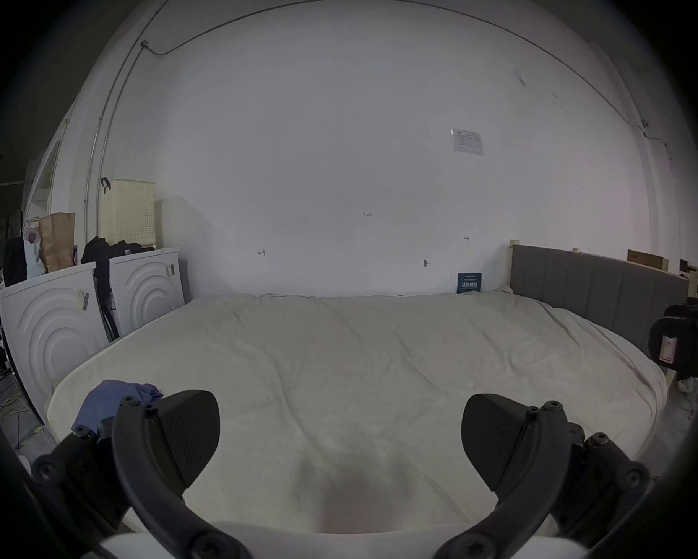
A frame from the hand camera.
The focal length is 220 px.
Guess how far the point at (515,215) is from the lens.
45.4 inches or so.

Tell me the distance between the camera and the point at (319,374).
19.1 inches, roughly.

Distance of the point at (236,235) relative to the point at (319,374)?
Somewhere around 43.3 inches.

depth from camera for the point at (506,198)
Somewhere near 44.8 inches.

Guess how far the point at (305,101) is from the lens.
Its depth is about 41.4 inches.

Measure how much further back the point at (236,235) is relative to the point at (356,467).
Around 38.7 inches deeper.

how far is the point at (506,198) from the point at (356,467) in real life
That's roughly 62.6 inches.

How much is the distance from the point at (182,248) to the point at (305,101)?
Straight line: 50.9 inches.

